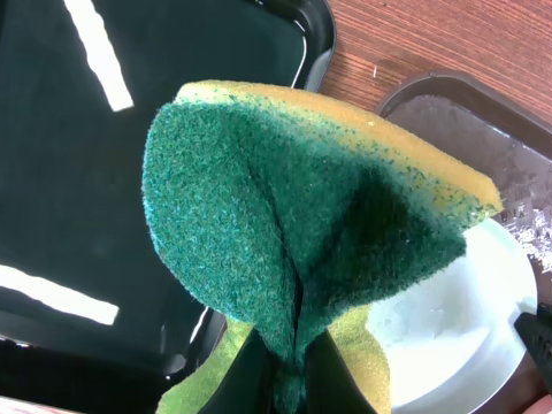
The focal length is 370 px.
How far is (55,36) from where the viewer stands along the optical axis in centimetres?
21.0

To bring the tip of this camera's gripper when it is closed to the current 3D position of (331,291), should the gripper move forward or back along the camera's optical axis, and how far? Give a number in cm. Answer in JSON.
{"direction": "back", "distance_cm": 2.0}

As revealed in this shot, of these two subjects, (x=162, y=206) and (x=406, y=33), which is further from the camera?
(x=406, y=33)

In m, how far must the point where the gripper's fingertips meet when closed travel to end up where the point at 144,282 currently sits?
0.180

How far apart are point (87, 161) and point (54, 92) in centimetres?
4.2

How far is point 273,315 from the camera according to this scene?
76mm

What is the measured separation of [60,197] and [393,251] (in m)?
0.225

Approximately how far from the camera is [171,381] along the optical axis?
265 mm

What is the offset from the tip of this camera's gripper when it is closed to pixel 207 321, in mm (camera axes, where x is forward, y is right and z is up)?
(166, -50, -45)

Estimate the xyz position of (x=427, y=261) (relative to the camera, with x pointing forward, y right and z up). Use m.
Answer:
(0.065, 0.027, -0.010)

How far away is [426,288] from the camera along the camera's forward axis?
0.871 ft

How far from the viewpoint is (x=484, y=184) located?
2.49 inches

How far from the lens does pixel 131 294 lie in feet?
0.825

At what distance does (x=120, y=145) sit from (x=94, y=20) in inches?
2.73

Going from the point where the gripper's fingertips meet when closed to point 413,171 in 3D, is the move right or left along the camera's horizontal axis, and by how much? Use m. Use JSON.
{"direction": "right", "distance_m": 0.022}

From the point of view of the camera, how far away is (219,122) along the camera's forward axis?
0.244 ft

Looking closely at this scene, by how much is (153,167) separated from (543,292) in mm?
320

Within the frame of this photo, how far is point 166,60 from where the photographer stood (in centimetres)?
21.8

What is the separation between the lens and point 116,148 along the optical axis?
0.748ft

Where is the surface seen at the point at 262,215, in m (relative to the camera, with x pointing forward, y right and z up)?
(0.078, -0.003, -0.002)

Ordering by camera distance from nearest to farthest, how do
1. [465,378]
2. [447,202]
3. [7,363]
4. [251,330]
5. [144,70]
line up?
[447,202]
[251,330]
[144,70]
[7,363]
[465,378]

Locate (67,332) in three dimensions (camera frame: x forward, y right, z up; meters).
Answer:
(0.254, -0.139, -0.084)

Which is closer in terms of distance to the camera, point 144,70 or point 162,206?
point 162,206

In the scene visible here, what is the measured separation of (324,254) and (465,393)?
0.917ft

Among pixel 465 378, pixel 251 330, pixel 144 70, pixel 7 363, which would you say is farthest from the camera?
pixel 465 378

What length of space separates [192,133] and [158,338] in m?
0.223

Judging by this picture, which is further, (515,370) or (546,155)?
(515,370)
